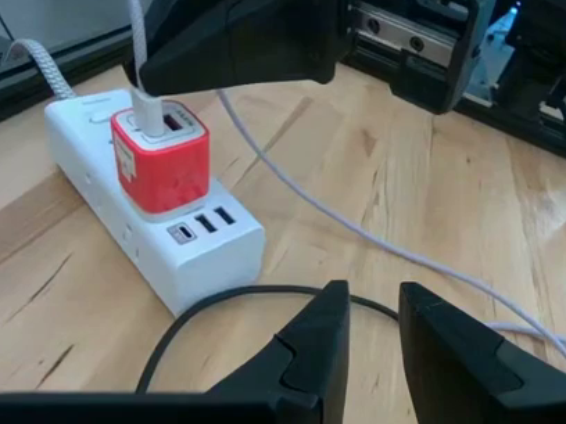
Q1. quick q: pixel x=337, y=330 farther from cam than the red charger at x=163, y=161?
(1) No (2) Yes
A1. 1

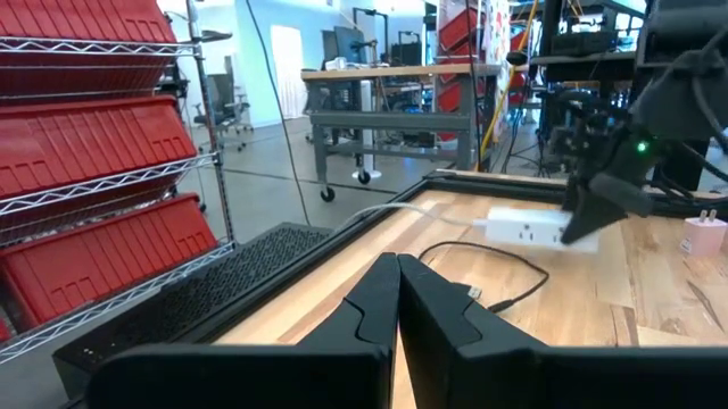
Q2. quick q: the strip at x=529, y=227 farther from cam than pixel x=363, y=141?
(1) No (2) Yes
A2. 1

